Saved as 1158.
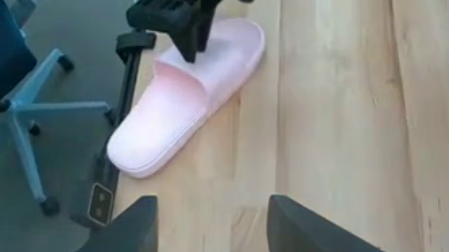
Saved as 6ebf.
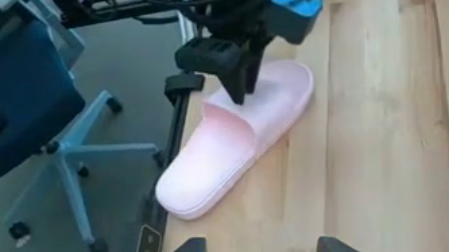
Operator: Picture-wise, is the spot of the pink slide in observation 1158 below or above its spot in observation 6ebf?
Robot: above
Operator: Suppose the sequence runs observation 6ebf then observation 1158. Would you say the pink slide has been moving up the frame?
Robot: yes
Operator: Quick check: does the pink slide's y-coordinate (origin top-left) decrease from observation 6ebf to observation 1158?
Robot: yes
